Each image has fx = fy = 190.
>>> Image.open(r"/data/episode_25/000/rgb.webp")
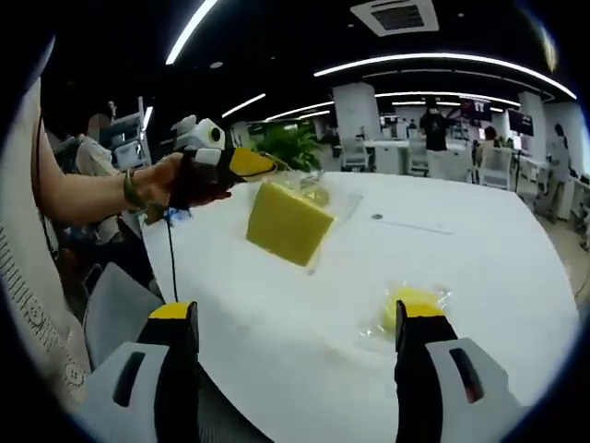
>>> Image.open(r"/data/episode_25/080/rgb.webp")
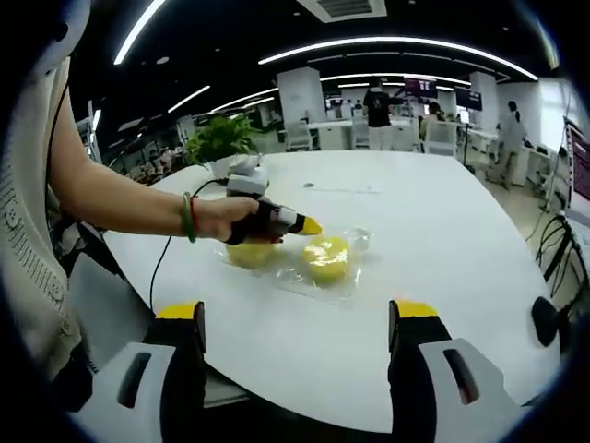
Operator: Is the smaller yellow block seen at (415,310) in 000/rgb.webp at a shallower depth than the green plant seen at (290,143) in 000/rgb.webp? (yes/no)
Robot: yes
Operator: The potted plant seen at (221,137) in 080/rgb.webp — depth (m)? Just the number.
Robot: 0.769
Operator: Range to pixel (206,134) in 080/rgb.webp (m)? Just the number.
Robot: 0.753
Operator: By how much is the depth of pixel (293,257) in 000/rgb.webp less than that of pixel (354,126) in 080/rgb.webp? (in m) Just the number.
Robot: 2.667
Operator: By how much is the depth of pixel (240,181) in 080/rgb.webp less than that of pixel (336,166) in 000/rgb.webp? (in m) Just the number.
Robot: 3.969
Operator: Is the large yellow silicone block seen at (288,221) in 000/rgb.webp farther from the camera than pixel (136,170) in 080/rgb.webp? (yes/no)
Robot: no
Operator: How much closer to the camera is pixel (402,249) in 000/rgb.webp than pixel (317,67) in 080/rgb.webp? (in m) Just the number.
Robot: 3.956
